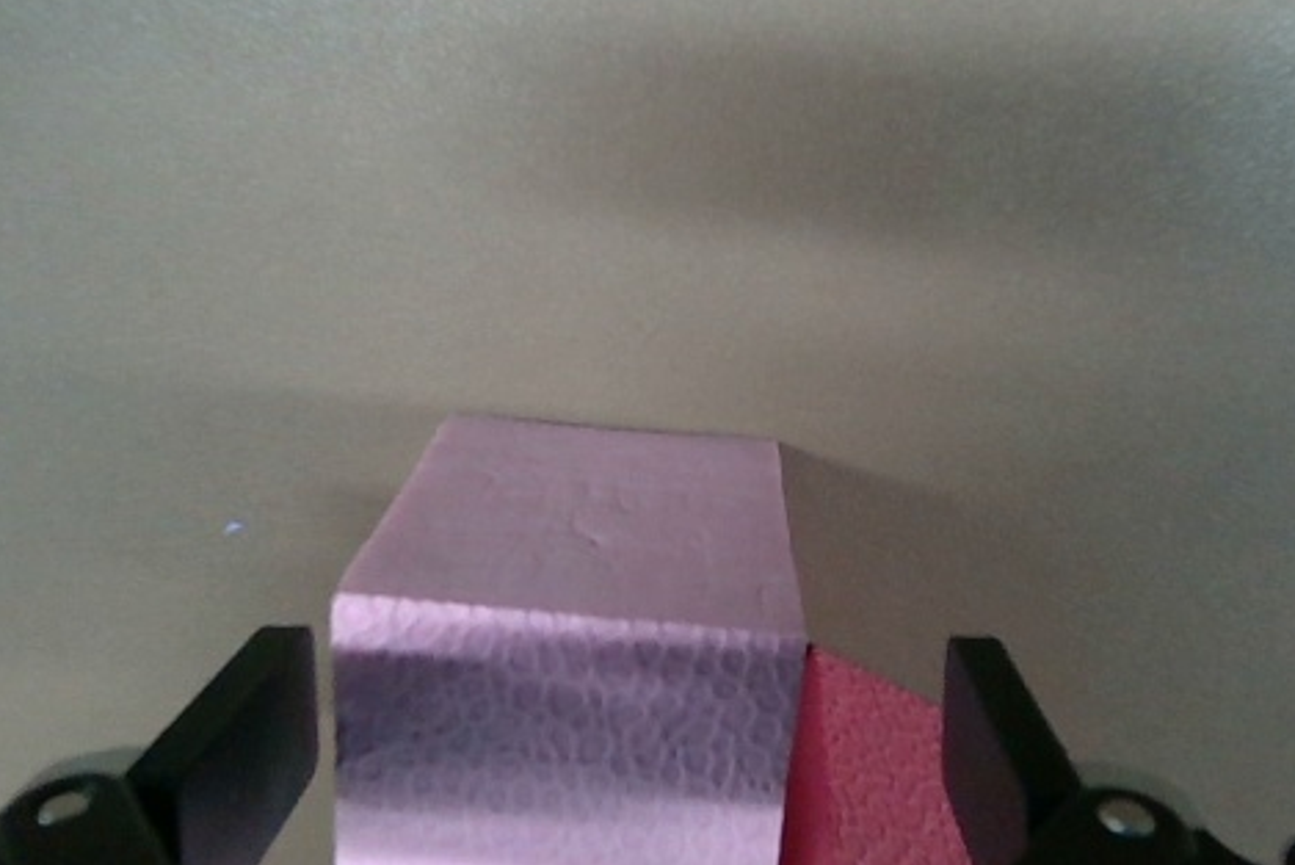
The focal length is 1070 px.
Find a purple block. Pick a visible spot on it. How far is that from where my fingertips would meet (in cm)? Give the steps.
Where the fingertips would meet: at (631, 690), depth ≈ 16.4 cm
Purple block: at (570, 634), depth ≈ 13.4 cm
Forward = object depth - fingertip depth = 13.4 - 16.4 = -3.0 cm
Right of the fingertips ≈ -0.6 cm
Down from the fingertips ≈ -1.9 cm
Total distance = √(forward² + right² + down²) = √((-3.0)² + (-0.6)² + (-1.9)²) = 3.6 cm
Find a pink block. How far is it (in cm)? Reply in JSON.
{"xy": [871, 847], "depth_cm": 15.6}
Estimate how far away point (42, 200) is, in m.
0.185
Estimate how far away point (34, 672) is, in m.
0.208
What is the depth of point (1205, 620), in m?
0.200
